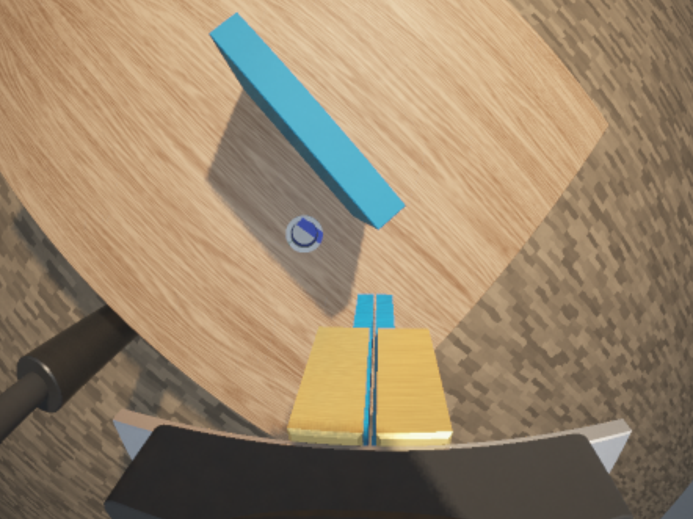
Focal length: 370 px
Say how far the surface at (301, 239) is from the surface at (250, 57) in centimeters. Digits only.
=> 20.6
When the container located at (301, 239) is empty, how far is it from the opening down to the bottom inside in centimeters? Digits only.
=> 1.9
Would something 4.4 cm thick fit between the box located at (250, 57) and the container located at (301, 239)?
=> No
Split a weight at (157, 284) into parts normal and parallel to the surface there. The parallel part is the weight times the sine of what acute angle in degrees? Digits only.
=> 0
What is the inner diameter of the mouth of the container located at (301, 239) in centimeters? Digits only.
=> 2.8
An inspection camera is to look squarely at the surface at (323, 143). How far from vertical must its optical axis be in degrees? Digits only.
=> 0
